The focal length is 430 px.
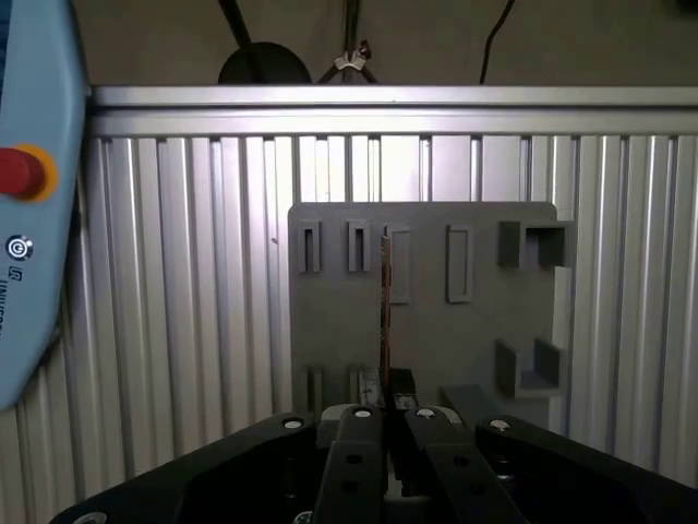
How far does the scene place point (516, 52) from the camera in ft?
3.801

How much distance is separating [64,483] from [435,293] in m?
0.330

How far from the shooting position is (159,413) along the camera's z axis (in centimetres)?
33.7

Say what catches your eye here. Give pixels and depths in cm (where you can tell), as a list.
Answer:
- tray (436, 329): 33.4 cm
- ram (384, 307)
- blue pendant (33, 218): 28.0 cm
- bench (165, 274): 32.9 cm
- red button (16, 174): 25.8 cm

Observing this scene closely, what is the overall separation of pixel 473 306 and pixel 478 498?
26.7cm

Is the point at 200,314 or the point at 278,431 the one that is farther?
the point at 200,314

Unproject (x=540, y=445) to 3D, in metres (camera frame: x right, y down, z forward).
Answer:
(0.046, 0.044, 0.104)

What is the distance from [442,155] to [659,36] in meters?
1.281

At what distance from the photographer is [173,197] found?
322 millimetres

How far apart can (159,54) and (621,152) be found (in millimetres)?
1164

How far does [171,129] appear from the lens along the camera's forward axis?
31.8cm

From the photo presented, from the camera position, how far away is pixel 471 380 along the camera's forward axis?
34.0cm

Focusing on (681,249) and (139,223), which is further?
(681,249)

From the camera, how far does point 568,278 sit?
1.133 feet

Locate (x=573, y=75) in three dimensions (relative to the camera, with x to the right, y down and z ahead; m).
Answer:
(0.614, -0.524, 1.172)

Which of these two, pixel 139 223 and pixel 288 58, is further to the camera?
pixel 288 58

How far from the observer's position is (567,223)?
29.4 cm

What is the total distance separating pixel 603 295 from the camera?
1.136 feet
